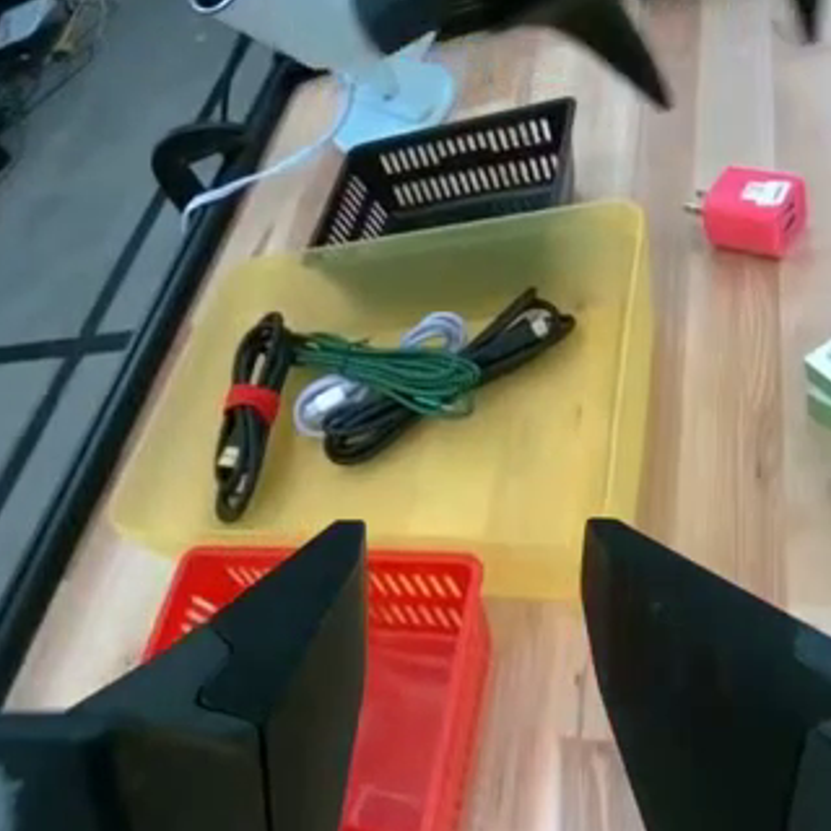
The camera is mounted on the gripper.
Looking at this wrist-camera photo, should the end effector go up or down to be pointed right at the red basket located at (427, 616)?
down
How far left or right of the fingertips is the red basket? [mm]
left: 2 mm
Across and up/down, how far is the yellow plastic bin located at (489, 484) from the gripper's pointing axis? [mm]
right: 30 mm, down: 119 mm
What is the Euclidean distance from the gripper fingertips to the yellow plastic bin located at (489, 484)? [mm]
approximately 307 mm
